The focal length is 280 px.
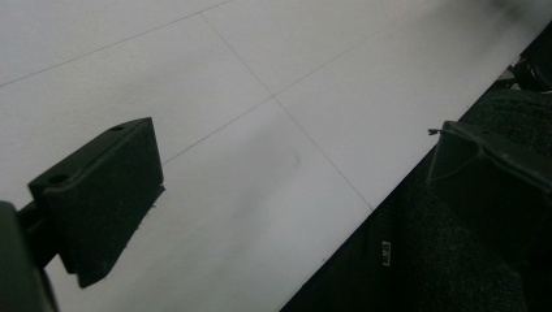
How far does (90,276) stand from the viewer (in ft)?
0.21

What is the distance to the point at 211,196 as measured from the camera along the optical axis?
0.556 ft

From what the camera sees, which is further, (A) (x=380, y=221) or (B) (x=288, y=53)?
(B) (x=288, y=53)

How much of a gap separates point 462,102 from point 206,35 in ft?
0.77

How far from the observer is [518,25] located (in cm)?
33.7

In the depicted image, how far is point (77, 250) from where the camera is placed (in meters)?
0.06

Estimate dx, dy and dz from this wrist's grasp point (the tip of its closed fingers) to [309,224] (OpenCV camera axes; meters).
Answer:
(0.016, 0.048, 0.071)

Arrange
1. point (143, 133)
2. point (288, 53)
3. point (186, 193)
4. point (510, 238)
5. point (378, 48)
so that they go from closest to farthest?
point (510, 238) → point (143, 133) → point (186, 193) → point (288, 53) → point (378, 48)

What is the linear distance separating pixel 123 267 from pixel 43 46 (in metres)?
0.15

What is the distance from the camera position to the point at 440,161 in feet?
0.27

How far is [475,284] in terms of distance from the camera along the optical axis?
0.17m

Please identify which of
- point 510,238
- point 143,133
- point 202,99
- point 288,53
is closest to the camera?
point 510,238

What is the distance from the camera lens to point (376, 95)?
235 mm

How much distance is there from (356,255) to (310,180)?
57mm

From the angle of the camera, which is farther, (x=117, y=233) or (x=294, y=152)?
(x=294, y=152)

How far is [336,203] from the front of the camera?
18.9 cm

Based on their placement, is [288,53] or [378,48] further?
[378,48]

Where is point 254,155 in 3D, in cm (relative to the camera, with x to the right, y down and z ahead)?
(-1.4, -0.1, 18.7)

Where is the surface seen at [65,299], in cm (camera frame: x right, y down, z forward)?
(-9.9, 6.7, 13.1)

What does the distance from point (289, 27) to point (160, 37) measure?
10.4 centimetres

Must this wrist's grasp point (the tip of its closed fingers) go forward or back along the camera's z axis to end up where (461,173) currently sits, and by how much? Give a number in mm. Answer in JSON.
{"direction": "back", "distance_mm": 34}

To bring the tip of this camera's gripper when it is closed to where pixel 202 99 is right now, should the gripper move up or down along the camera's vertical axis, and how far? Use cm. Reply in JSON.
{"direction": "up", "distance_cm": 3.4}

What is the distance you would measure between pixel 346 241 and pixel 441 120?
0.14m

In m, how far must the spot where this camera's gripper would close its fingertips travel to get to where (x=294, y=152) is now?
0.09

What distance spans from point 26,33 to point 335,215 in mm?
232

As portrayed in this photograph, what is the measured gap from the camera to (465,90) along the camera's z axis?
267mm

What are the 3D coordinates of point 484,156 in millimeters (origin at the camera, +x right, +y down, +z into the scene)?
(50, 0, 67)
